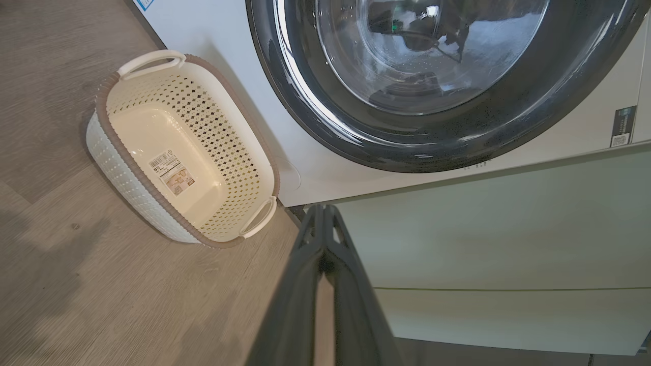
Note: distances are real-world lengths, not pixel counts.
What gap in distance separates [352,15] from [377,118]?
0.532 ft

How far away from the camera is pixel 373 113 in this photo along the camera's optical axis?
0.43 m

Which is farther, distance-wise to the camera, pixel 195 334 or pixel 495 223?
pixel 495 223

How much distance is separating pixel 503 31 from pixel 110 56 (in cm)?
62.6

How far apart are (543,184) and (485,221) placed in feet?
0.44

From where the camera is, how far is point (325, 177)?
58.3 centimetres

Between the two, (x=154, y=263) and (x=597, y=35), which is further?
(x=154, y=263)

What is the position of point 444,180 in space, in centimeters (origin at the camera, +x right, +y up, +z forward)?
(23.6, -0.9, 49.7)

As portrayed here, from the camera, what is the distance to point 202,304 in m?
0.47

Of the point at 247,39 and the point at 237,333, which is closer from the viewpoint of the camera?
the point at 247,39

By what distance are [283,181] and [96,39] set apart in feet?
1.46

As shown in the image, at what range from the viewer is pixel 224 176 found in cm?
55.3

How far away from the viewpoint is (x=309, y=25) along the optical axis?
38.2cm

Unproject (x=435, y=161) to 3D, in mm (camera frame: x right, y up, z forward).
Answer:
(186, 25, 424)

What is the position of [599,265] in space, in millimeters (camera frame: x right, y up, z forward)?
(594, -194, 512)

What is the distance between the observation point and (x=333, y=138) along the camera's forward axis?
0.45 meters

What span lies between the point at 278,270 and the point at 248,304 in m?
0.12

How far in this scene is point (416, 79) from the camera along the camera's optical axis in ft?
1.30

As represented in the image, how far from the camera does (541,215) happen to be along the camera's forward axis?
1.574 ft

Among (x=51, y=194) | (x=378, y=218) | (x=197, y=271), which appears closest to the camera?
(x=51, y=194)

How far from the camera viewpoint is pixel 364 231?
672 millimetres

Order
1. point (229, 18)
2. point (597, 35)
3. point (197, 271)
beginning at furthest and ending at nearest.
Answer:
point (197, 271) → point (229, 18) → point (597, 35)

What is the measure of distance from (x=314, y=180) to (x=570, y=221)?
0.52 metres
